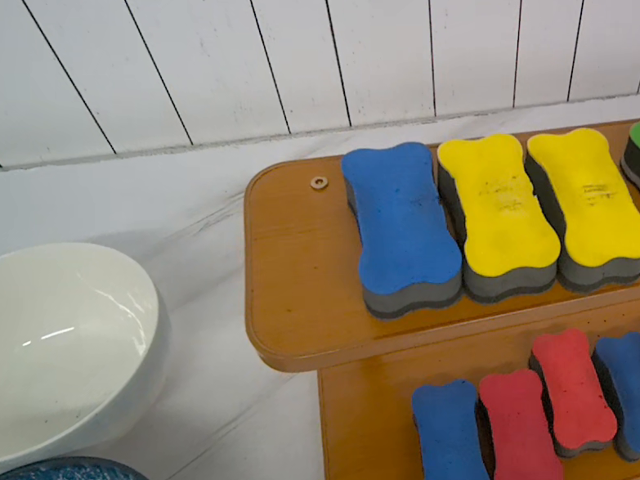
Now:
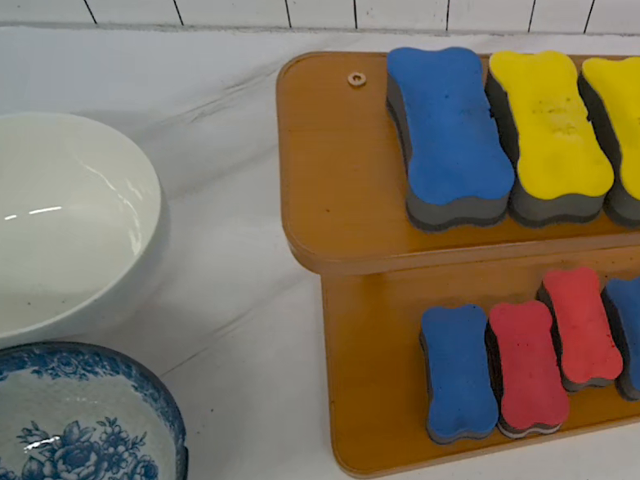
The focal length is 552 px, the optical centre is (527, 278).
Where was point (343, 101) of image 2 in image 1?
[306, 205]
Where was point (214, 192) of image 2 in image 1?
[217, 295]
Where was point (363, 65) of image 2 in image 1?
[325, 169]
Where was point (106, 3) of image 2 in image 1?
[123, 135]
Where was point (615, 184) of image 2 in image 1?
[561, 253]
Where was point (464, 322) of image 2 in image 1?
[454, 398]
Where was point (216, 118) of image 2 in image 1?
[219, 225]
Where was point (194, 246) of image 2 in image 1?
[198, 349]
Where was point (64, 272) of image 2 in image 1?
[78, 387]
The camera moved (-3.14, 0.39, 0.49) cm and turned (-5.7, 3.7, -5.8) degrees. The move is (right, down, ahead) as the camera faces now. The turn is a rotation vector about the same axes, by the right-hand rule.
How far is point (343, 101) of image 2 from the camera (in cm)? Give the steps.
In image 1: (306, 205)
Lens distortion: small, but non-square pixels can throw off triangulation
Depth ≈ 22.0 cm
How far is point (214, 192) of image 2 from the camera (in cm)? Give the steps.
In image 1: (217, 295)
Lens distortion: small
Corrected for the turn = (217, 295) rotated by (5.7, -3.7, 5.8) degrees = (169, 205)
Disparity in x = 169 − 214 = -45 px
Pixels from centre = 169 − 527 = -358 px
Depth = (focal length × move right − pixels from centre × move ahead) ÷ disparity = (552 × (-3.14) − (-358) × 0.49) ÷ (-45) = (-1733.28 − (-175.42)) ÷ (-45) = -1557.86 ÷ (-45) = 34.6 cm
